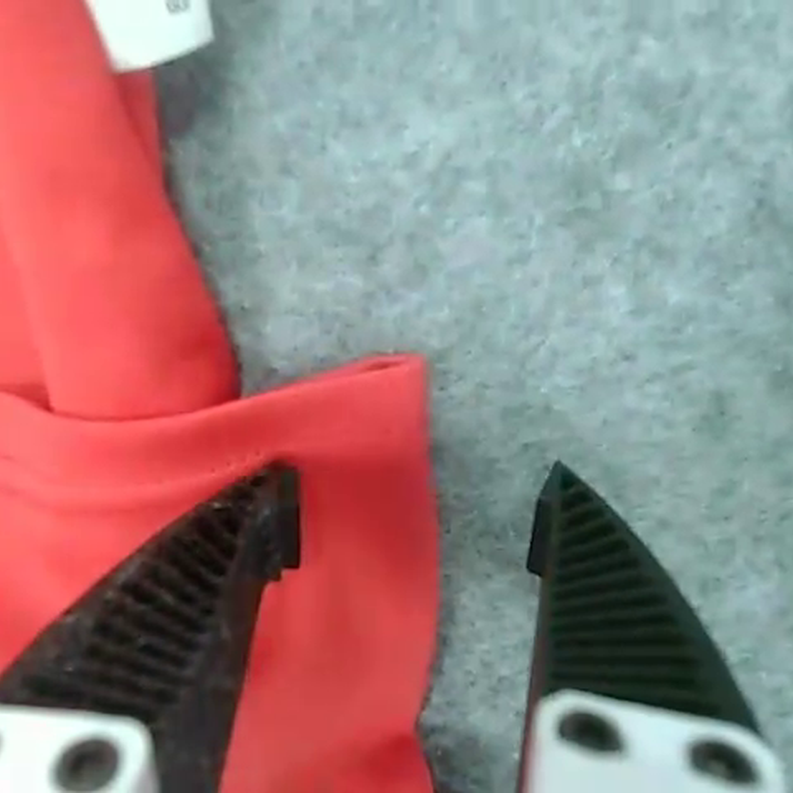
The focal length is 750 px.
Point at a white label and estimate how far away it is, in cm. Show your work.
Pixel: (151, 25)
Edge pixels: (99, 35), (213, 35)
Size in the image = 213 − 99 = 114 px
Physical size ≈ 1.5 cm
Depth = focal length × physical size ÷ size in the image = 750 × 1.5 ÷ 114 = 9.9 cm
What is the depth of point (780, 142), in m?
0.11
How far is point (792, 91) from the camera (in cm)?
10.8
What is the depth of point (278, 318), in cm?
12.4
